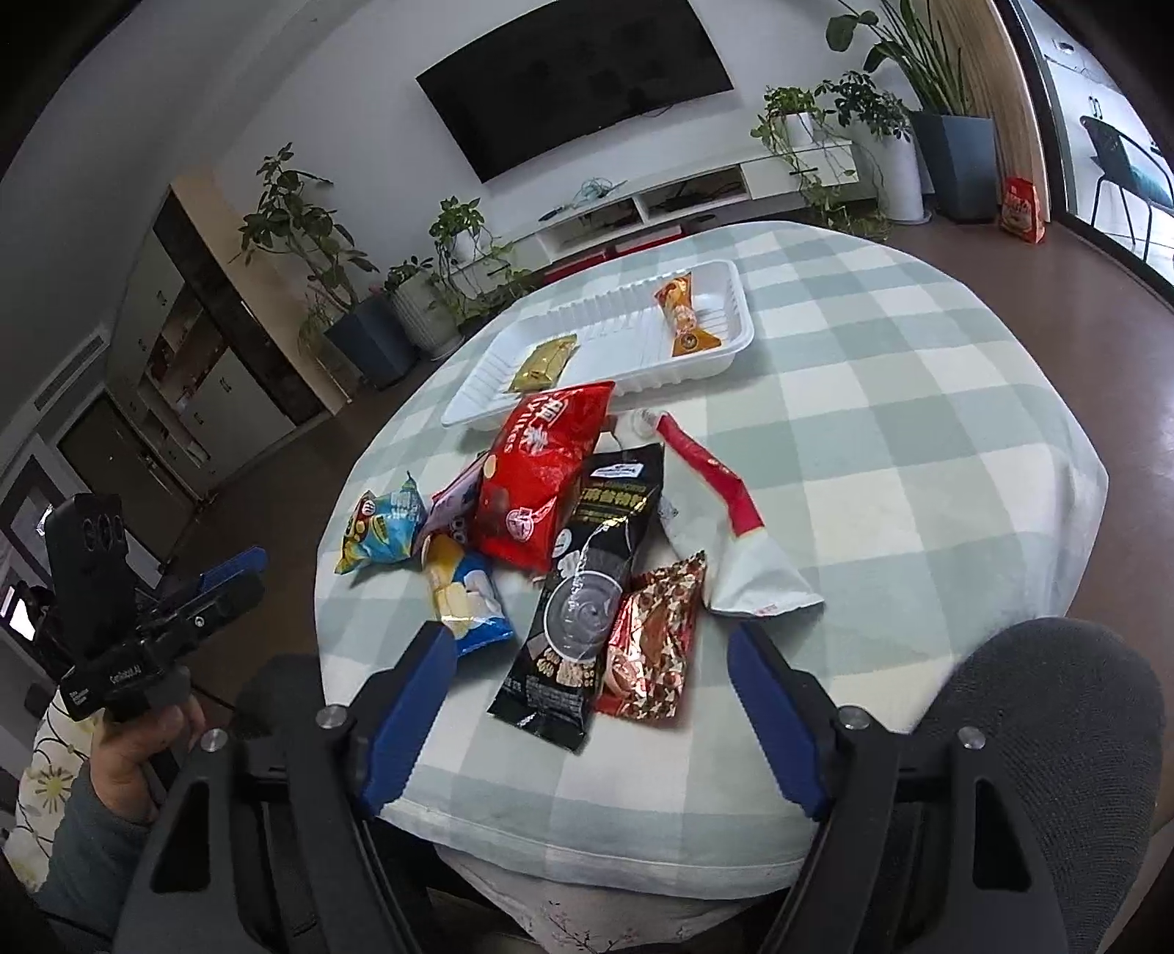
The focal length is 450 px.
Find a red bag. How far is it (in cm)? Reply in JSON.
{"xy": [548, 435], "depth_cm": 25.1}
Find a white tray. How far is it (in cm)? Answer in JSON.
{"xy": [625, 339], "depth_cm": 41.5}
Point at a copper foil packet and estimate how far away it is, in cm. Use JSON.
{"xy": [650, 641], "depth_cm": 18.2}
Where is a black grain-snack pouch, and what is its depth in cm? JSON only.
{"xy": [548, 693], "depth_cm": 18.4}
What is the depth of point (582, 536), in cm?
21.3
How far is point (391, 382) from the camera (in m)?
2.543
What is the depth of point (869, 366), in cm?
25.3
